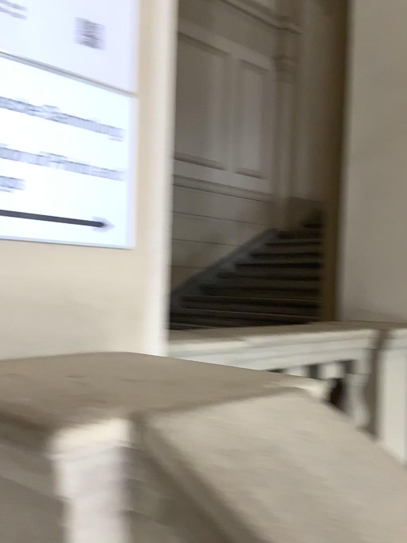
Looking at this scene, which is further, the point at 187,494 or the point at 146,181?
the point at 146,181

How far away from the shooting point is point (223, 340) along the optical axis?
1.64 m

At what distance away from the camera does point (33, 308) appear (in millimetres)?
1151

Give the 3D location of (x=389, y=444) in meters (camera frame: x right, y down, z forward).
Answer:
(0.80, 0.75, 2.72)

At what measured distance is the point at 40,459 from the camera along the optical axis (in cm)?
65

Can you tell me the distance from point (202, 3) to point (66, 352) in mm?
767

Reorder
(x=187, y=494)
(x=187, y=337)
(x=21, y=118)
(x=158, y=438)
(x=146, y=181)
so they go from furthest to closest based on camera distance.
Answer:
(x=187, y=337) → (x=146, y=181) → (x=21, y=118) → (x=158, y=438) → (x=187, y=494)

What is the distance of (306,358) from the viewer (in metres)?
1.95

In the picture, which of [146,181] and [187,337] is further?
[187,337]

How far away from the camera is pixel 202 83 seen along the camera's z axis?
51.6 inches

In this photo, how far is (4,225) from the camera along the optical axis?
1.09 meters

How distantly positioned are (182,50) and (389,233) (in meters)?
1.92

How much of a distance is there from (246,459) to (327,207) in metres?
2.59

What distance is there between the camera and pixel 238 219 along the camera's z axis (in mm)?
1462

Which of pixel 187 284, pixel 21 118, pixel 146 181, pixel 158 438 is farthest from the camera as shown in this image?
pixel 187 284

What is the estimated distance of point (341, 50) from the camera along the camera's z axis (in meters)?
3.07

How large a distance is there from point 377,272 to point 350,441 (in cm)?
235

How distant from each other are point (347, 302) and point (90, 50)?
2150 mm

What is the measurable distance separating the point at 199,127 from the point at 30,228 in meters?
0.42

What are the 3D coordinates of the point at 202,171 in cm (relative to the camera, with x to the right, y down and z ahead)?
(0, -21, 131)

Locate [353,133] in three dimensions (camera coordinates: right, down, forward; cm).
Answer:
(71, -65, 301)

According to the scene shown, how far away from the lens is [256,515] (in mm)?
529
